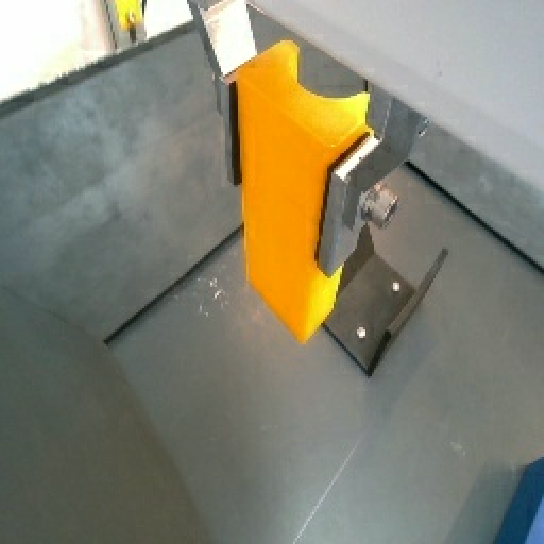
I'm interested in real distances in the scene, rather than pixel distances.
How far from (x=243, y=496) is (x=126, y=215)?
26.5cm

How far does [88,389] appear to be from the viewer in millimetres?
314

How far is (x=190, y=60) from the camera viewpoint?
0.434 meters

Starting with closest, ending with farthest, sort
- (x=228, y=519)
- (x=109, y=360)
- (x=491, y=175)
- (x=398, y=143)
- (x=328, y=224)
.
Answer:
1. (x=398, y=143)
2. (x=328, y=224)
3. (x=228, y=519)
4. (x=109, y=360)
5. (x=491, y=175)

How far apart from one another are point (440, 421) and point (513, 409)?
8.8cm

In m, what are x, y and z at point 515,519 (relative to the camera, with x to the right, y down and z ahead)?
(0.227, 0.168, 0.301)

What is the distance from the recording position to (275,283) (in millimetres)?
175

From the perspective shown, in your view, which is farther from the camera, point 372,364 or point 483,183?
point 483,183

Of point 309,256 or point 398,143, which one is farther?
point 309,256

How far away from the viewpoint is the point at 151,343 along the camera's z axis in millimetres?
388

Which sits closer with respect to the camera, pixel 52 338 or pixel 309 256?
pixel 309 256

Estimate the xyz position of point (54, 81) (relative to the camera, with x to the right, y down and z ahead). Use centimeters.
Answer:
(-23.1, -15.8, 36.0)

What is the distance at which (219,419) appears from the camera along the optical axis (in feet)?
1.150

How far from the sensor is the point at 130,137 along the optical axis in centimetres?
39.4

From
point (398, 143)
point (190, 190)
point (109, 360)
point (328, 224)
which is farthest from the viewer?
point (190, 190)

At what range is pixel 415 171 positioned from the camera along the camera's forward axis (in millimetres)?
557

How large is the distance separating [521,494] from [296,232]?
0.342 meters

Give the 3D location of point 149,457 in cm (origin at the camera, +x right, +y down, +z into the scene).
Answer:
(-10.8, 12.9, 30.9)

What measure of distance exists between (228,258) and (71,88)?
233 mm

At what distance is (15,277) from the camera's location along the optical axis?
33.6 centimetres

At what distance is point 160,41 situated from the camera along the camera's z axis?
1.375ft

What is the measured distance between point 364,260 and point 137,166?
30.3cm

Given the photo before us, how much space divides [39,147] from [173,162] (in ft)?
0.465
